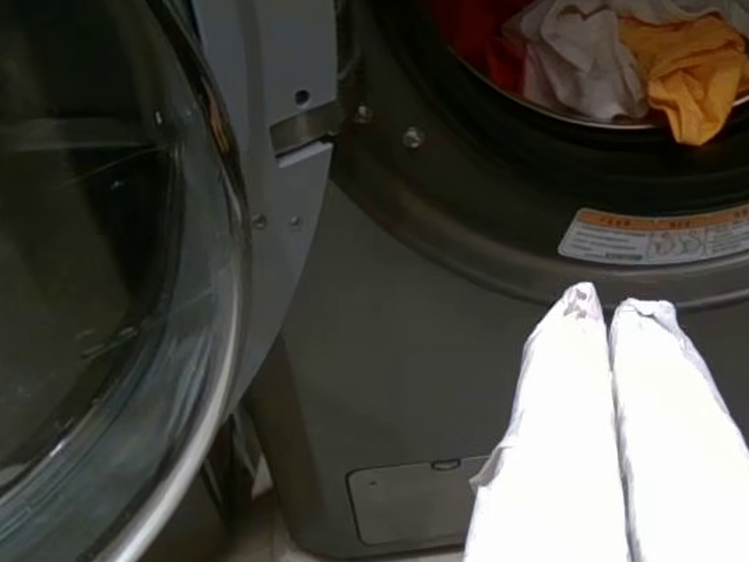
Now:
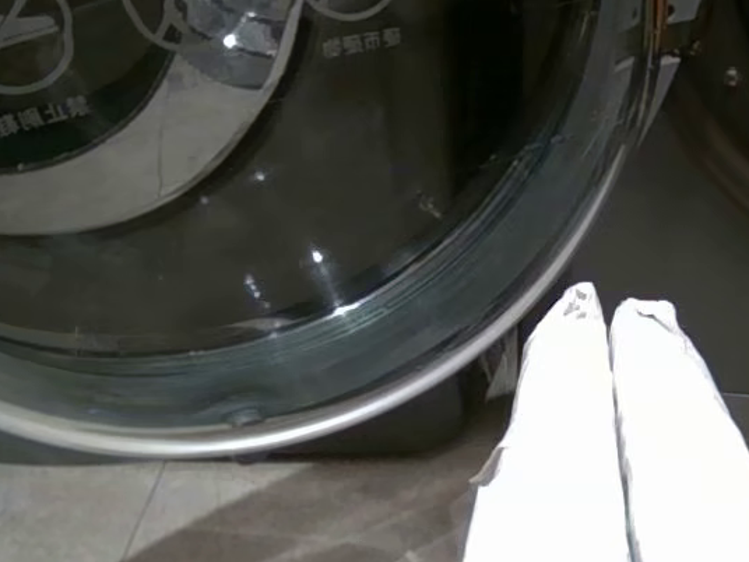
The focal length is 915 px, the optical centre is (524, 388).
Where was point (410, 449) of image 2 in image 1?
out of view
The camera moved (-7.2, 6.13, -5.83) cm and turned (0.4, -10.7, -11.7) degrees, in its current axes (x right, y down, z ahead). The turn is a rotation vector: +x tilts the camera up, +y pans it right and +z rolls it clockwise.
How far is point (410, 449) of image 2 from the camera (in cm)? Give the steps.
Match in image 1: out of view, so can't triangulate
Depth: about 90.5 cm
